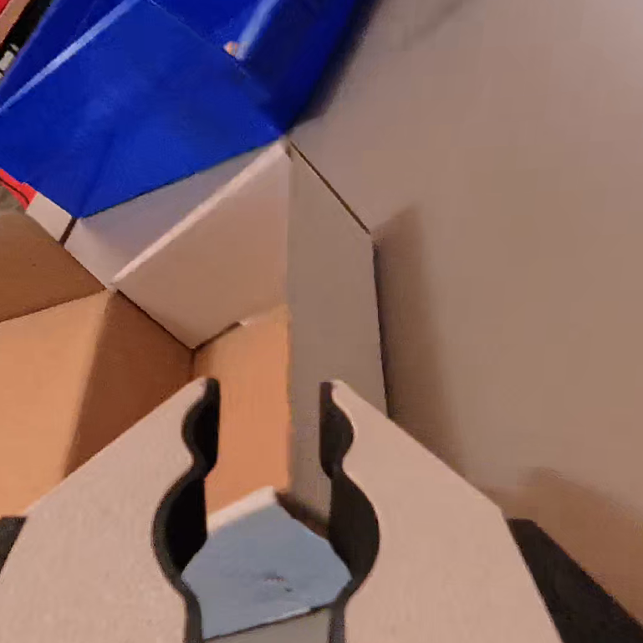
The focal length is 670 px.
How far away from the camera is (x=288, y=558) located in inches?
6.28

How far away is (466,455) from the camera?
19.7cm

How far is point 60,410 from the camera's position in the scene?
244 mm

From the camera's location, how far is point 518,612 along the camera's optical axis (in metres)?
0.08

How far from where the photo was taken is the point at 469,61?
0.33 meters

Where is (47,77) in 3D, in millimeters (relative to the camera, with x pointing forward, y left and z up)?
(428, 165, 138)

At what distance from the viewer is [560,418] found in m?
0.19

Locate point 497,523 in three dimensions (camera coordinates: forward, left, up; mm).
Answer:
(94, -25, -29)

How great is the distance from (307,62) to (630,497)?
1.070ft

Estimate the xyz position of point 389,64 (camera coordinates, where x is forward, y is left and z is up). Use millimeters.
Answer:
(382, -32, 122)

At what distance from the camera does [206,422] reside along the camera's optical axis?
0.12m

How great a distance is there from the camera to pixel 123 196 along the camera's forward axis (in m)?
0.53

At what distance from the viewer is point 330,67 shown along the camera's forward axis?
0.43 meters
